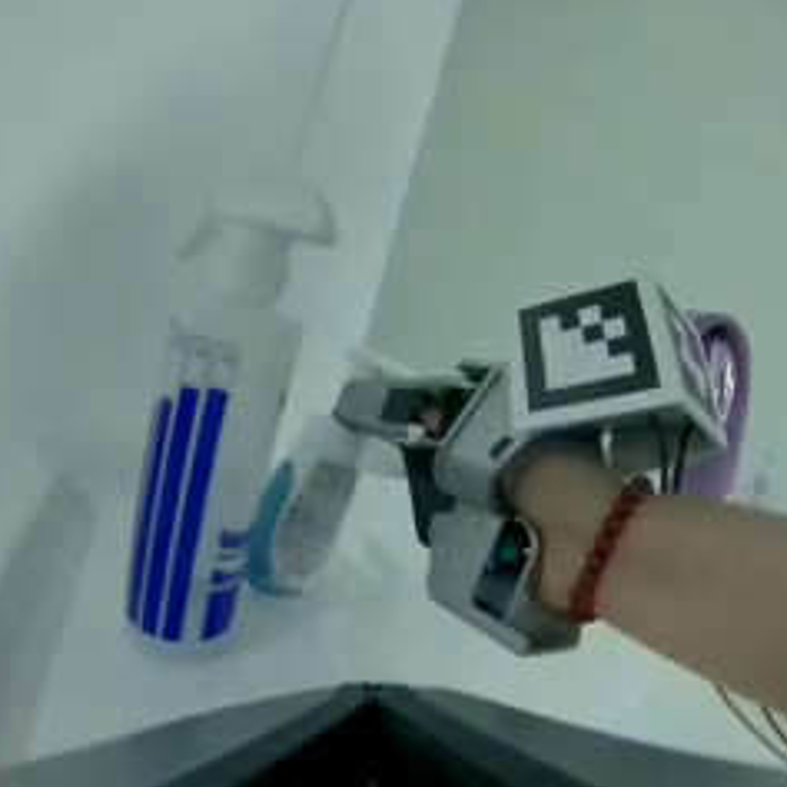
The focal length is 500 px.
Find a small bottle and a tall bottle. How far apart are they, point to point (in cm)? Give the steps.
Small bottle: at (303, 519), depth: about 30.9 cm
Tall bottle: at (194, 483), depth: about 21.6 cm
Gap in the image plane: about 4.7 cm
Depth gap = 30.9 - 21.6 = 9.3 cm
Distance = sqrt(gap in the image plane^2 + depth gap^2) = sqrt(4.7^2 + 9.3^2) = 10.4 cm
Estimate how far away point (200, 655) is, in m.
0.26
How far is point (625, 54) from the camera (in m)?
0.59
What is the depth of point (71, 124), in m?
0.30
